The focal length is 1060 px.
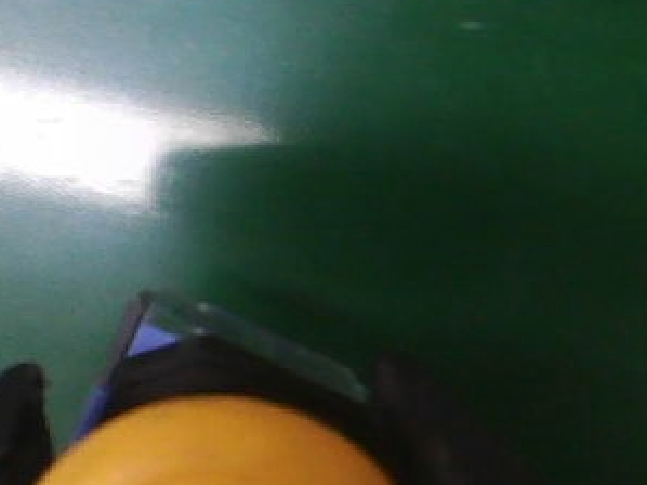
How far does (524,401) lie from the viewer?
197mm

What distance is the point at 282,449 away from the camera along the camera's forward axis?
93mm

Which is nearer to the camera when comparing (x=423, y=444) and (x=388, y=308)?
(x=423, y=444)

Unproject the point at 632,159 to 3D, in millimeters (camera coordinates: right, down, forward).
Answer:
(54, -15, 195)

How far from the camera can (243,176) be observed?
7.52 inches

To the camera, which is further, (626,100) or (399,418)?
(626,100)

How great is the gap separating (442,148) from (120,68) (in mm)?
60

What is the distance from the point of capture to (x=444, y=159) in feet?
0.633

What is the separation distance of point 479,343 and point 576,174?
0.034 meters

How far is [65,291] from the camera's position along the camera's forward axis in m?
0.190

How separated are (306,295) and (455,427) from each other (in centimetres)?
9.5

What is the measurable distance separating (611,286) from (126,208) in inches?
3.42

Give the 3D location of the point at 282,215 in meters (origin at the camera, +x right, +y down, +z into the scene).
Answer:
(-0.007, -0.005, 0.192)

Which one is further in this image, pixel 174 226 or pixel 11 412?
pixel 174 226

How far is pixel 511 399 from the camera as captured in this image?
197 mm

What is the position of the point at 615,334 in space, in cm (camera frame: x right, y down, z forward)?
(5.1, 1.6, 19.7)

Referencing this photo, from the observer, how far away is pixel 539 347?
0.645ft

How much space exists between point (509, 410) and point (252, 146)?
0.065 metres

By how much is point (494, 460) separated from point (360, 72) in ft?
0.355

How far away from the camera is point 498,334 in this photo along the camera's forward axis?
196 millimetres

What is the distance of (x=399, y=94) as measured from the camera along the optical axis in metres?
0.192
